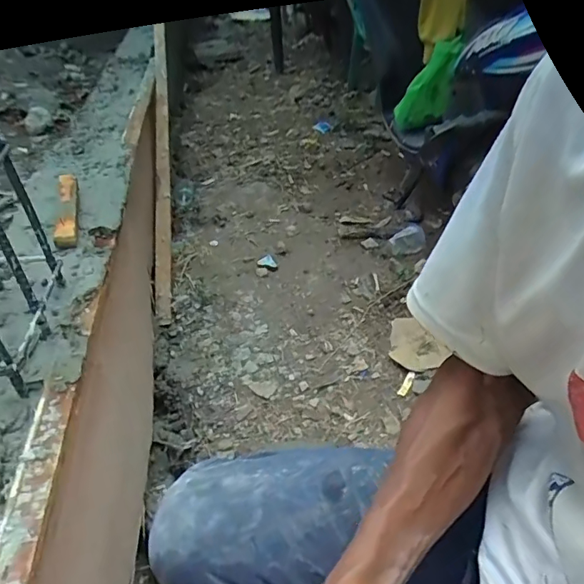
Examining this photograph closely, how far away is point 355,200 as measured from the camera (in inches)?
59.70

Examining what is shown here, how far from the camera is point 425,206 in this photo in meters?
1.443

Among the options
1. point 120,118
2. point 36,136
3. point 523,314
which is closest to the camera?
point 523,314

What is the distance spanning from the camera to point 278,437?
894 mm

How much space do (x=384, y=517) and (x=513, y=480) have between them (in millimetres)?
134

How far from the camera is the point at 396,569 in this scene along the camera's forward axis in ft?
1.215

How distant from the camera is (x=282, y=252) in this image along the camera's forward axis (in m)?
1.327

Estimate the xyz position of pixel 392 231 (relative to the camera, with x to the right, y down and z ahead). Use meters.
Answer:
(0.284, -0.171, 1.402)

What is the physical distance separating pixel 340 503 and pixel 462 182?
78.5cm

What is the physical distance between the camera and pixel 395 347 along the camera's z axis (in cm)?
104.6

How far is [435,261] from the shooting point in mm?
423

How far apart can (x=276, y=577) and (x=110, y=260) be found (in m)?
0.467

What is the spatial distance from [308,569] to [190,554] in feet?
0.361

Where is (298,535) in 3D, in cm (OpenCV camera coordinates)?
(0.6, 22.3, 45.4)

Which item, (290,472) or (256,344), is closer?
(290,472)

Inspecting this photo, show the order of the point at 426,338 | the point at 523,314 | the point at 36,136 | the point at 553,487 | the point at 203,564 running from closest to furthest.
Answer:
the point at 523,314, the point at 553,487, the point at 203,564, the point at 426,338, the point at 36,136

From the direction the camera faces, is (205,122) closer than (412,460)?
No

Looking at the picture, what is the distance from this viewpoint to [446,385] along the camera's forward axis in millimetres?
438

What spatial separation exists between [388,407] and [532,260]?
665mm

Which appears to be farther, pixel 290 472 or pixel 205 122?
pixel 205 122

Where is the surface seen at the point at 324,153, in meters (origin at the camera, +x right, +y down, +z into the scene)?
(0.117, -0.502, 1.790)

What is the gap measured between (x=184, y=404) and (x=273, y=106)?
1.656 metres

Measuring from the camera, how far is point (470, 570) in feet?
1.393
